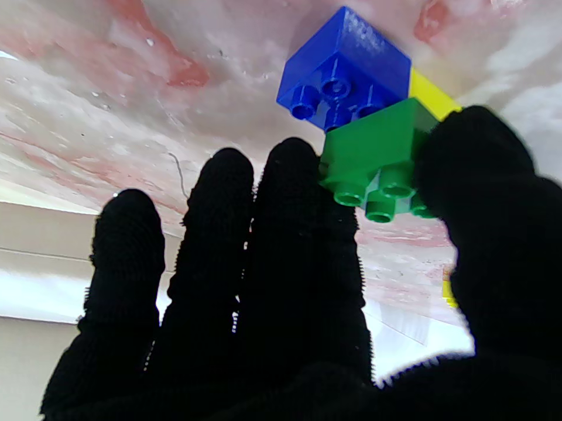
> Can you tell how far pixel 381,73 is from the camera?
approximately 10 cm
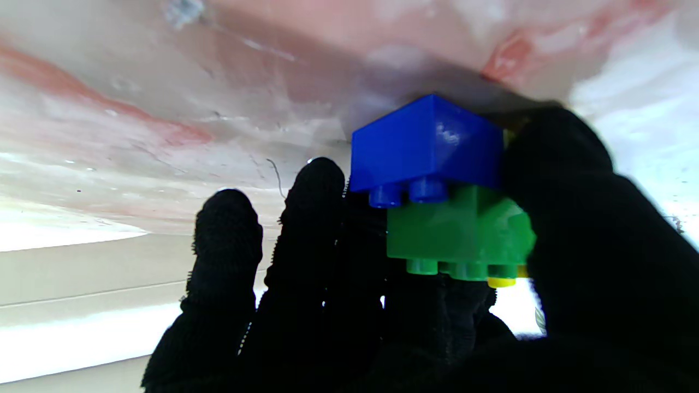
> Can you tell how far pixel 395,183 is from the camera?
approximately 8 cm
